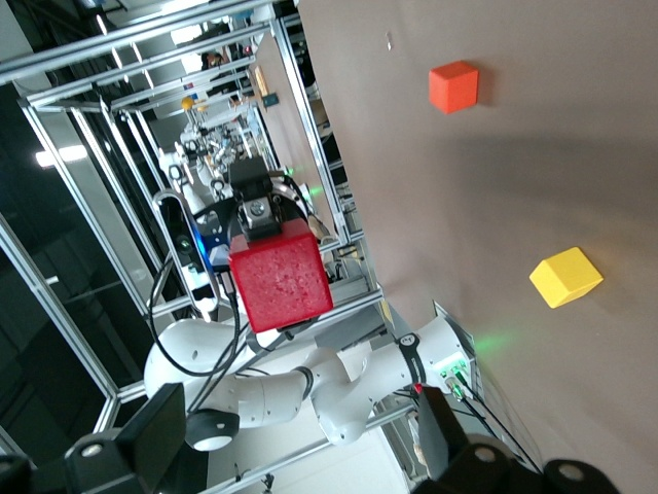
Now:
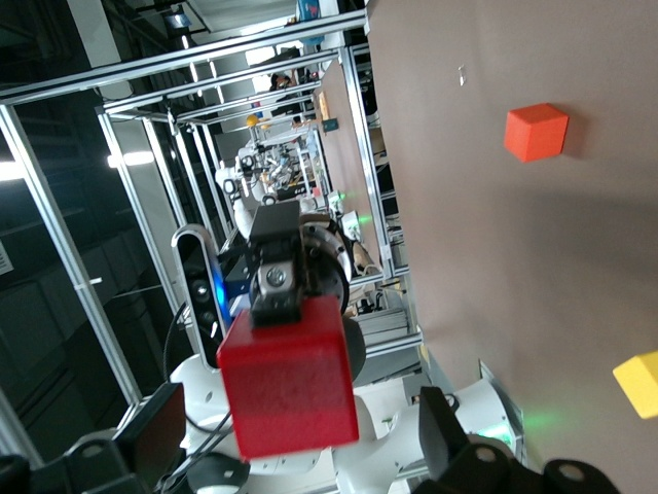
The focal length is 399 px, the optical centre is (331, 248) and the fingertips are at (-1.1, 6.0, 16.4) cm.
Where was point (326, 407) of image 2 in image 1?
[309, 286]
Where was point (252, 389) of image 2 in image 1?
[256, 279]
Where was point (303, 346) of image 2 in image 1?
[288, 244]
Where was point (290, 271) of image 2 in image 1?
[267, 204]
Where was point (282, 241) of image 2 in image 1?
[257, 183]
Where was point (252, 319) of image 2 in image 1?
[247, 235]
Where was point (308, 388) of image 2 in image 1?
[295, 274]
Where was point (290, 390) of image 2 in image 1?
[282, 277]
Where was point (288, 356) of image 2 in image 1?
[278, 252]
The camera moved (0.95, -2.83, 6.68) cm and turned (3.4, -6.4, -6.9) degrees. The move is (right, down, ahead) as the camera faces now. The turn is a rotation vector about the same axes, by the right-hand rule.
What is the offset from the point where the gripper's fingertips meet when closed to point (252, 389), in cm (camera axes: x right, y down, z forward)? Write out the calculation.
In image 1: (256, 279)
Lens distortion: small
Corrected for the turn = (256, 279) rotated by (-3.4, 6.4, 6.9) degrees = (296, 296)
Disparity in y = 296 − 389 = -93 px
Pixels from centre = 296 − 248 = 48 px
Depth = (focal length × move down − pixels from centre × move ahead) ÷ disparity = (399 × (-2.83) − 48 × 6.68) ÷ (-93) = (-1129.17 − 320.64) ÷ (-93) = -1449.81 ÷ (-93) = 15.6 cm
Right of the camera = (x − centre x) × depth ÷ focal length = (252 − 331) × 15.6 ÷ 399 = -3.1 cm
Down from the camera = (y − centre y) × depth ÷ focal length = (389 − 248) × 15.6 ÷ 399 = 5.5 cm
From the fingertips = (right, down, depth) − fingertips = (-3.1, 5.5, 15.6) − (-1.1, 6.0, 16.4) = (-2.0, -0.5, -0.8) cm
If I closed now, would that point be between the fingertips? maybe
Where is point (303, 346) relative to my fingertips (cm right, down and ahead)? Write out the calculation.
In image 1: (288, 244)
Lens distortion: small
Corrected for the turn = (288, 244) rotated by (-3.4, 6.4, 6.9) degrees = (332, 265)
Disparity in y = 265 − 346 = -81 px
Pixels from centre = 265 − 248 = 17 px
Depth = (focal length × move down − pixels from centre × move ahead) ÷ disparity = (399 × (-2.83) − 17 × 6.68) ÷ (-81) = (-1129.17 − 113.56) ÷ (-81) = -1242.73 ÷ (-81) = 15.3 cm
Right of the camera = (x − centre x) × depth ÷ focal length = (303 − 331) × 15.3 ÷ 399 = -1.1 cm
Down from the camera = (y − centre y) × depth ÷ focal length = (346 − 248) × 15.3 ÷ 399 = 3.8 cm
From the fingertips = (right, down, depth) − fingertips = (-1.1, 3.8, 15.3) − (-1.1, 6.0, 16.4) = (0.0, -2.2, -1.1) cm
If I closed now, would that point be between the fingertips? no
